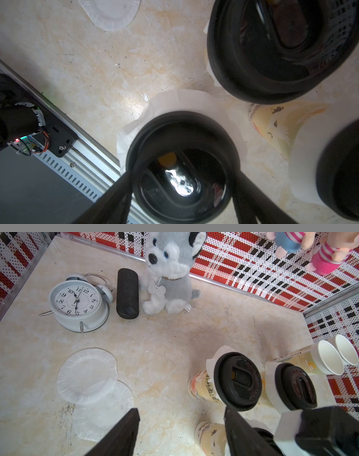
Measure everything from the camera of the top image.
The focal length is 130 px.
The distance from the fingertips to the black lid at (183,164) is 1.8 centimeters.
